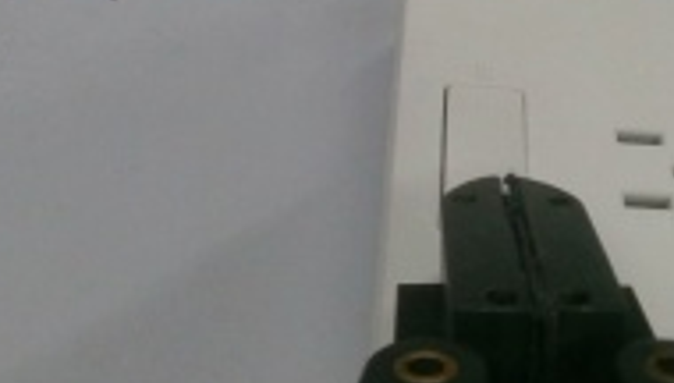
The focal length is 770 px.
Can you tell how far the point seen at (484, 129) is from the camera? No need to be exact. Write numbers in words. Thirteen centimetres
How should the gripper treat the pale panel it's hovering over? Gently, without scraping its surface.
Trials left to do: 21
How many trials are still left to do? There are 21 trials left to do.
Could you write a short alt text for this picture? A black two-fingered gripper reaches over a whitish panel with slots, beside a plain grey surface.
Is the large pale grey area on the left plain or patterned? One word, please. Plain
